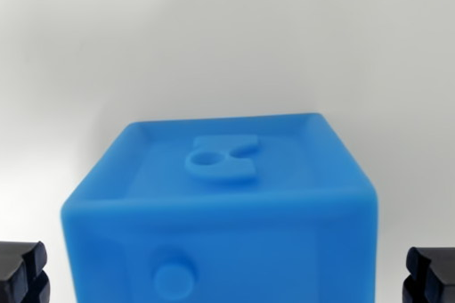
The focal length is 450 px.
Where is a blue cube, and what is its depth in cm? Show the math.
Pixel: (220, 233)
Opposite edges: (65, 232), (376, 232)
Size in pixels = 376 − 65 = 311 px
Actual size ≈ 5.1 cm
Distance = focal length × actual size / size in pixels = 450 × 5.1 / 311 = 7.4 cm
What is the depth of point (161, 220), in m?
0.07
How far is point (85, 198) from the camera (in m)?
0.08
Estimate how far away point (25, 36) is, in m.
0.12
